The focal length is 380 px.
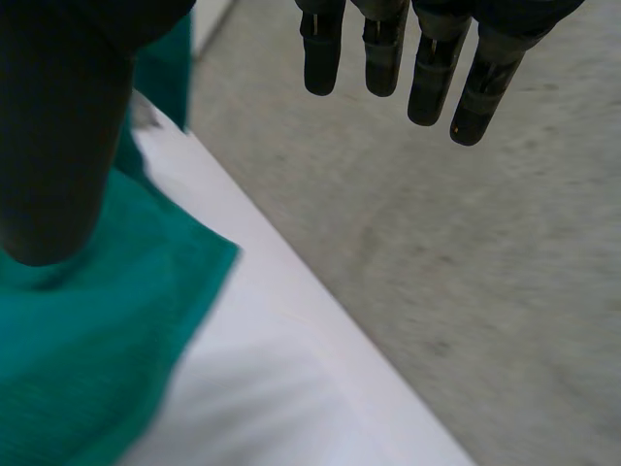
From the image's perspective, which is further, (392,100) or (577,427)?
(392,100)

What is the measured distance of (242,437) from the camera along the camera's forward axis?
27.0 cm

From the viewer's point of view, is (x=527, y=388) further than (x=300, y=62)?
No

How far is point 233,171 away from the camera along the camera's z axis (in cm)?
77.5

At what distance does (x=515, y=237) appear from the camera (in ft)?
1.64

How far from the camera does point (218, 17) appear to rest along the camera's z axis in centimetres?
83.5

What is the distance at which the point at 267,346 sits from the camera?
14.97 inches

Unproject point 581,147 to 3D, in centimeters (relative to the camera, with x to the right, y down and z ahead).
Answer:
(34.3, -10.4, 47.3)

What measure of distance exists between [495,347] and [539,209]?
0.614ft

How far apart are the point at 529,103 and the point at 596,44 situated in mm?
98

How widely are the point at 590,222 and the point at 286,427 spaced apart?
42.5 centimetres

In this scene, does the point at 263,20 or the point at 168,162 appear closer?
the point at 168,162

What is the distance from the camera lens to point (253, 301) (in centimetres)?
43.1

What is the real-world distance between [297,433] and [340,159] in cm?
44.9

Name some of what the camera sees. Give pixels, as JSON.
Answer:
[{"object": "towel", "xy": [87, 330]}]

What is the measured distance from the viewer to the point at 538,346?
1.544ft

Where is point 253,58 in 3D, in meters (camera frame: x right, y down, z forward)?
(-0.110, -0.354, 0.787)

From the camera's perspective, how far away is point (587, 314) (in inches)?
17.68
